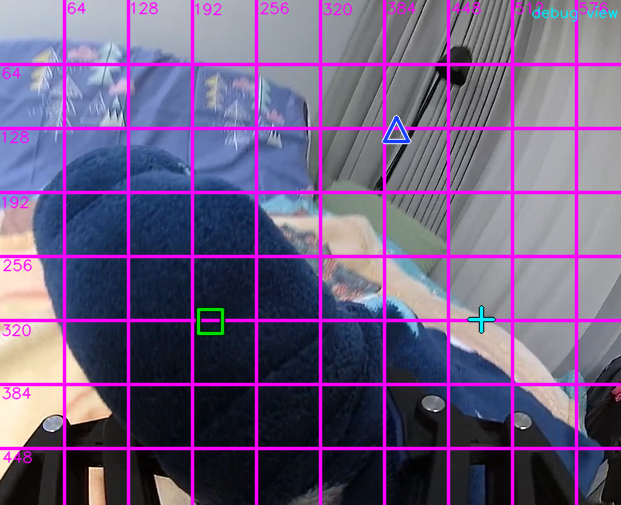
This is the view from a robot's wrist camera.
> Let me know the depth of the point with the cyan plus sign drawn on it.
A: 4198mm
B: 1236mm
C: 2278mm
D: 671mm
D
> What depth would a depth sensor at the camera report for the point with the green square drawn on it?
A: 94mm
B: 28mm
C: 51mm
C
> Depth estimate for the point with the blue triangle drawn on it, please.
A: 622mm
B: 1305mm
B
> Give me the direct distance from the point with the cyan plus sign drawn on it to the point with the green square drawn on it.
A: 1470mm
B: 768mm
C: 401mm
B
